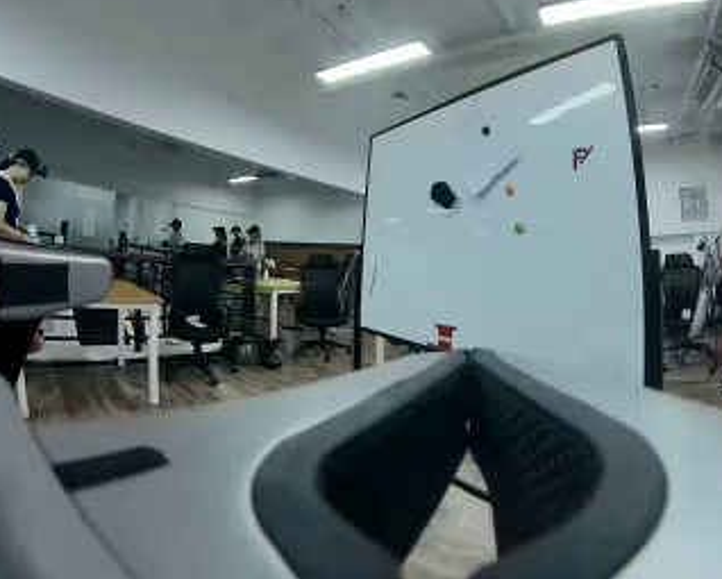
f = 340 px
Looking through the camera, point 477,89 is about 98 centimeters away.
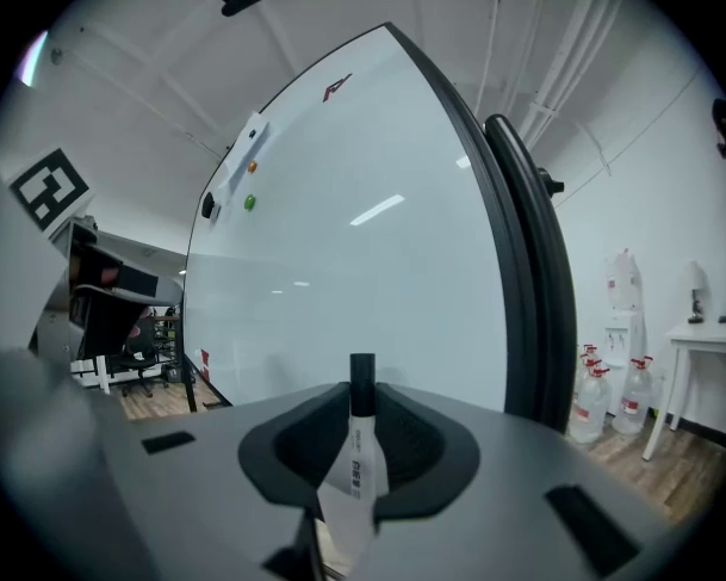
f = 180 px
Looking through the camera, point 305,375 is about 17 centimeters away.
